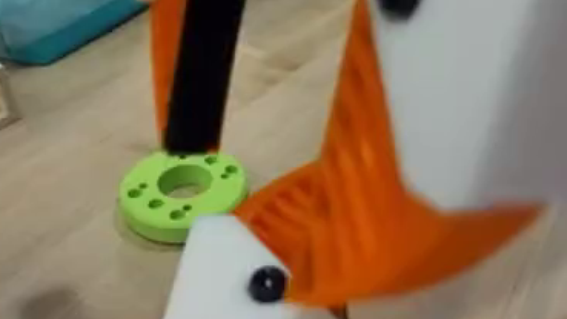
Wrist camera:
the spot at pixel [54, 158] z-depth ... 458 mm
true distance the spot at pixel [3, 183] to the spot at pixel [131, 171] ... 98 mm
d_depth(the spot at pixel [131, 171], the spot at pixel [169, 74]) ... 219 mm
point-to-point distance the spot at pixel [503, 304]–the spot at pixel [54, 158] ... 350 mm
3D dist the spot at pixel [169, 74] to the spot at pixel [512, 284] ... 274 mm
deeper of the spot at pixel [312, 40] and the spot at pixel [503, 304] ... the spot at pixel [312, 40]
greater camera distance (the spot at pixel [512, 284], the spot at pixel [3, 183]) ... the spot at pixel [3, 183]
